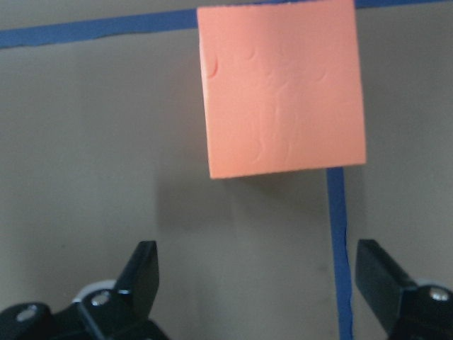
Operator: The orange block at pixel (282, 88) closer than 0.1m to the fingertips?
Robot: Yes.
